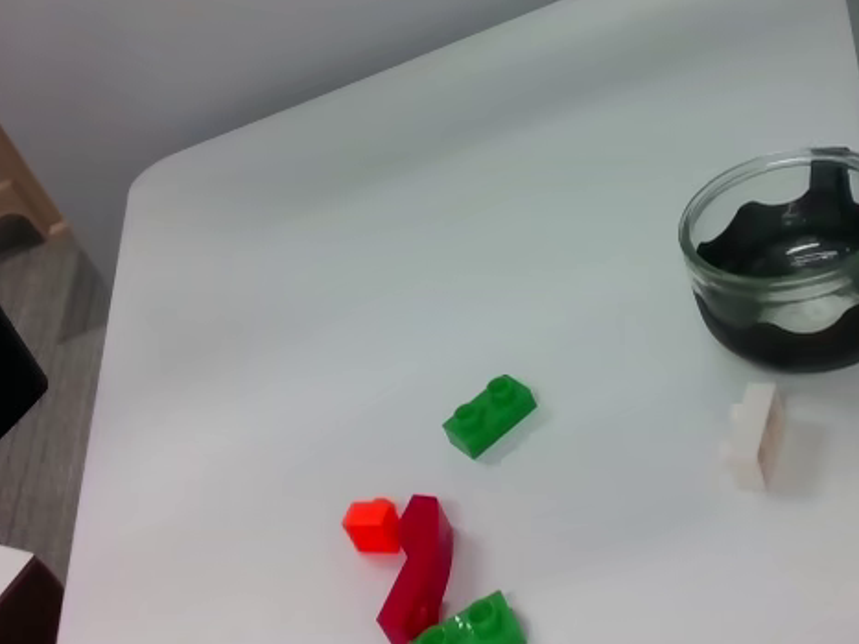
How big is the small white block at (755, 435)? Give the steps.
Actual size ~ 3.4 cm
Edge pixels: (748, 490), (762, 383)
Size in the image = sqrt((762 - 748)**2 + (490 - 383)**2) = 108 px
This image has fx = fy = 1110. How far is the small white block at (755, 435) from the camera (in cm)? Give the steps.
Distance from the camera = focal length * actual size / size in the image = 1110 * 3.4 / 108 = 34.9 cm
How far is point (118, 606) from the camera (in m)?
0.394
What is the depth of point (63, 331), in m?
2.062
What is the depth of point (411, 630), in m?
0.334
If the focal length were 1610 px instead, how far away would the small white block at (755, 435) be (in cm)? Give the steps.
Distance from the camera = focal length * actual size / size in the image = 1610 * 3.4 / 108 = 50.7 cm
